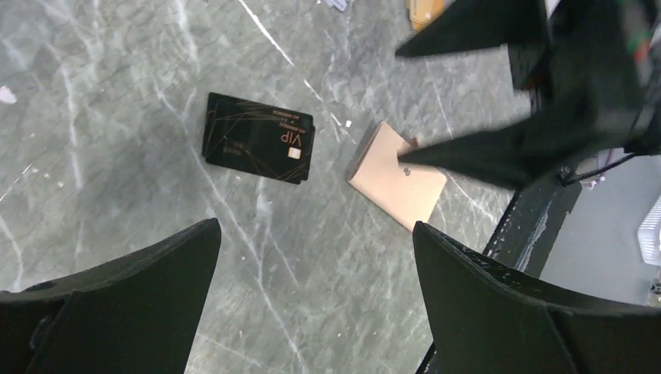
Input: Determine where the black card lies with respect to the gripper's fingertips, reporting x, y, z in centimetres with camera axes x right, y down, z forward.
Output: (-5.5, -5.9, 13.9)
